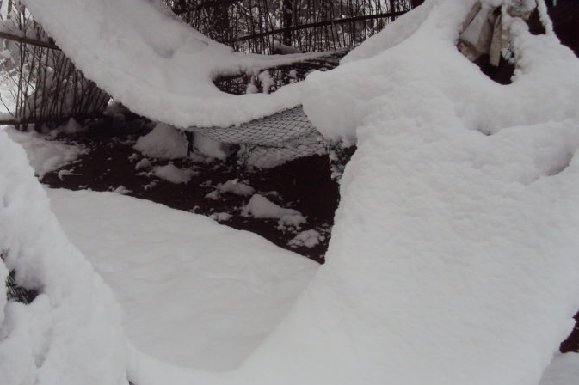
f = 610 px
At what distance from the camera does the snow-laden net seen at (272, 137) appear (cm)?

approx. 216.5 centimeters

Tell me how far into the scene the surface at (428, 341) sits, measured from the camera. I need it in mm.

approx. 1248 millimeters

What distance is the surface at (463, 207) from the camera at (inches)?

approx. 52.1 inches

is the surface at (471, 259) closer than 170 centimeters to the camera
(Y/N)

Y

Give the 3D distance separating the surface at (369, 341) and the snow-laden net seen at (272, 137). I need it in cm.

approx. 103.3 centimeters

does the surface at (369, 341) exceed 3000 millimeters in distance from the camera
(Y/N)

N

